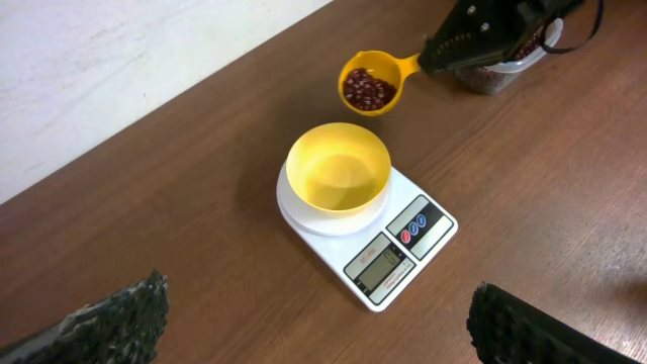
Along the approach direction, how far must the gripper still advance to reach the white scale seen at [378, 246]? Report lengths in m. 0.25 m
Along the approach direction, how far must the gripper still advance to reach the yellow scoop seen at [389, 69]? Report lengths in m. 0.28 m
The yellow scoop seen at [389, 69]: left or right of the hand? right
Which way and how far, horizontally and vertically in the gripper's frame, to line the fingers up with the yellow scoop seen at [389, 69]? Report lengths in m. right by 0.07 m, up by 0.03 m
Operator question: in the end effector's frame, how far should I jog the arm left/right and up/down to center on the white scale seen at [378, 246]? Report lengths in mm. right by 64 mm, down by 167 mm
